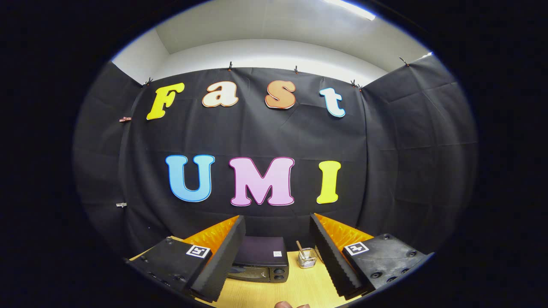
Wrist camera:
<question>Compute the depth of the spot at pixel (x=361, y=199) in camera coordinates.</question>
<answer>34.0 inches</answer>
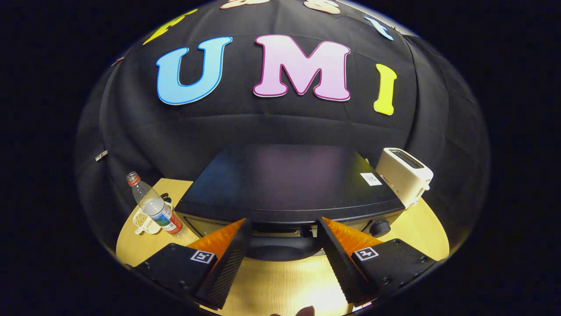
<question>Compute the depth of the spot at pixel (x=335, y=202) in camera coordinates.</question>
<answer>6.5 inches</answer>
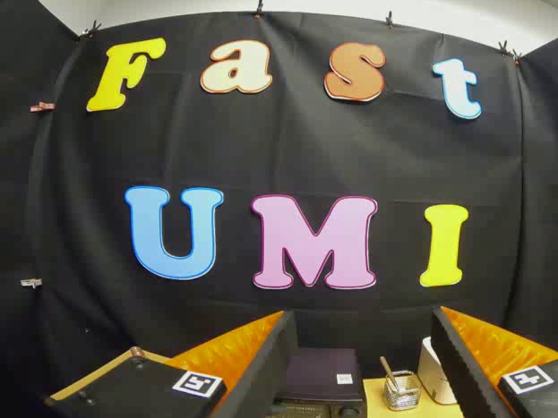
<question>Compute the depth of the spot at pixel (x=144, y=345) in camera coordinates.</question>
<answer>33.7 inches</answer>
